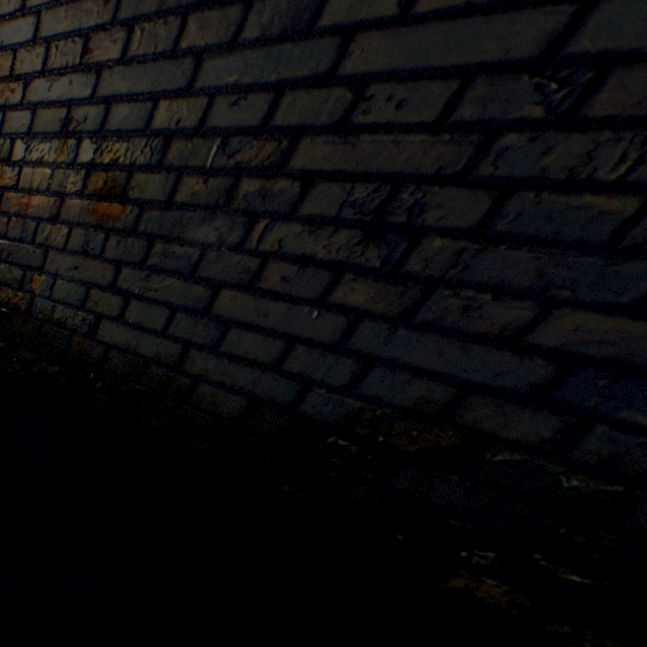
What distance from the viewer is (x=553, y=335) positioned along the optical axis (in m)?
0.50

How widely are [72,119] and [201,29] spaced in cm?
50

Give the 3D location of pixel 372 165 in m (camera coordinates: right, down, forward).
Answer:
(0.09, -0.29, 0.59)

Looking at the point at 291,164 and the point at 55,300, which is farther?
the point at 55,300

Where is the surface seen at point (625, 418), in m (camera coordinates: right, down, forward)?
(0.44, 0.14, 0.48)

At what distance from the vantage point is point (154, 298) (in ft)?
2.81

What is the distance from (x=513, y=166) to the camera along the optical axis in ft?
1.64

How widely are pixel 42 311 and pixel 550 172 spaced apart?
4.67 ft

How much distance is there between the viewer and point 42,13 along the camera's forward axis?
910mm

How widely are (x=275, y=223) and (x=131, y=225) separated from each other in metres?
0.45

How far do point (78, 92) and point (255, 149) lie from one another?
630 millimetres

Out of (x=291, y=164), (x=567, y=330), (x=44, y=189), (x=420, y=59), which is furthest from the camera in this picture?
(x=44, y=189)

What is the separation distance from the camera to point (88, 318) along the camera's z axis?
98 cm

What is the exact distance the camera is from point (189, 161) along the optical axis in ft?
2.49

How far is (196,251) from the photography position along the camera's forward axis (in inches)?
30.7

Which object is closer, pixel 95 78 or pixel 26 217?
pixel 95 78

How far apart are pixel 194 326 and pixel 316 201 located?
43 cm

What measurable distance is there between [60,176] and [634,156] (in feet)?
4.38

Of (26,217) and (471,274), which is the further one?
(26,217)

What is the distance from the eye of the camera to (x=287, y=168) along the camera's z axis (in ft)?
2.15

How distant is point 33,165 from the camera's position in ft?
3.33

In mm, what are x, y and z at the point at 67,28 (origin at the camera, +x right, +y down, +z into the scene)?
(-694, -798, 876)

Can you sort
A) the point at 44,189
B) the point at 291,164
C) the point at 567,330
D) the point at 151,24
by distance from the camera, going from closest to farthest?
1. the point at 567,330
2. the point at 291,164
3. the point at 151,24
4. the point at 44,189
